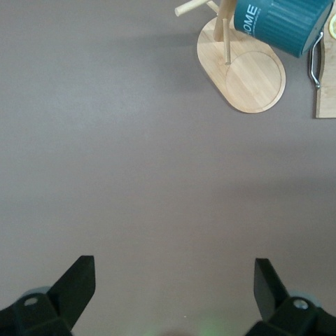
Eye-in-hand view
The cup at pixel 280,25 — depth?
Around 12.3in
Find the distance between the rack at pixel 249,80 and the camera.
Around 22.2in
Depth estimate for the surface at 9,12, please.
Around 23.4in
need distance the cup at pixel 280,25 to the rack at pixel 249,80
Around 10.1in
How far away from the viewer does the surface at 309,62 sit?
Around 21.8in
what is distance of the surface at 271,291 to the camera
Around 4.4in
